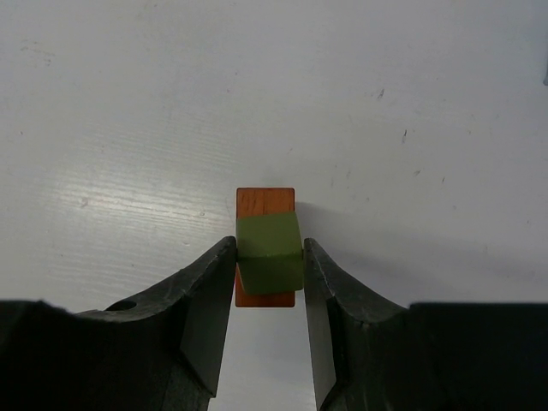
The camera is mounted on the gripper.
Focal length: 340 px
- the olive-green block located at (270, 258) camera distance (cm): 15
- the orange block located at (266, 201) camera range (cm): 17
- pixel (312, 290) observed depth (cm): 10
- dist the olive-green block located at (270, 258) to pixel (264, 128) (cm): 13
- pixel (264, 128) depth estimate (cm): 25
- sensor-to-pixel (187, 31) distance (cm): 26
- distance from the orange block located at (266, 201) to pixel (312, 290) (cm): 7
